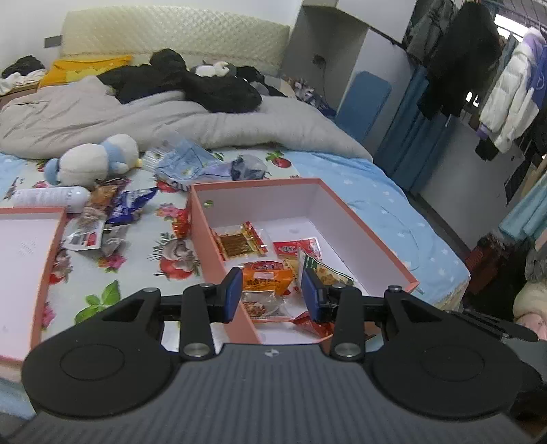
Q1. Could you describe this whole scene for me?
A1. This is a bedroom where a bed with a floral sheet is covered with open boxes, small packages and clothes. Two black gripper fingers reach in from the bottom of the view toward a box holding several packets. Dark clothes lie near the headboard, and more garments hang on the right.

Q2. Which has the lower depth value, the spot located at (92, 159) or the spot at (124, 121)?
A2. the spot located at (92, 159)

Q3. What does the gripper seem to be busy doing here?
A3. It seems to be sorting small packages into or out of an open box.

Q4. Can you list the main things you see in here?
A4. Bed, open boxes, small packages, folded jeans, dark clothes, hanging garments, black gripper

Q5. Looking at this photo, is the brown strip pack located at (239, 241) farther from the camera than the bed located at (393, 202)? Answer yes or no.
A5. no

